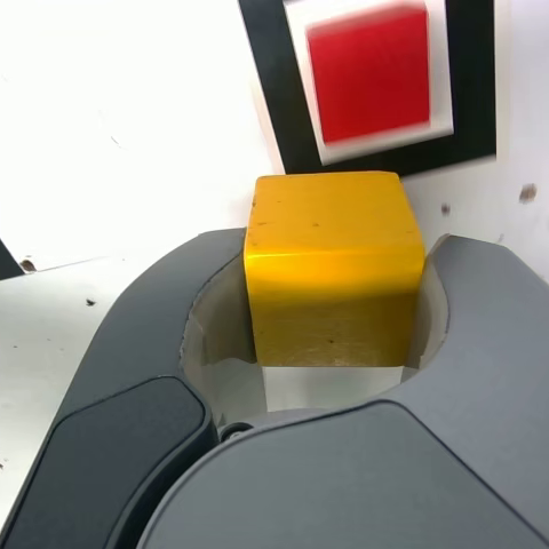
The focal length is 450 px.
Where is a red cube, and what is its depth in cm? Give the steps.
Position in the image: (367, 54)
Endpoints: (315, 82), (428, 64)
Size in the image = √((428 − 315)² + (82 − 64)²) = 114 px
Actual size ≈ 4.8 cm
Depth = focal length × actual size ÷ size in the image = 450 × 4.8 ÷ 114 = 18.9 cm
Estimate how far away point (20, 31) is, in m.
0.195
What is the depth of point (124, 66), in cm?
20.0
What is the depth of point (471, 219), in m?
0.225
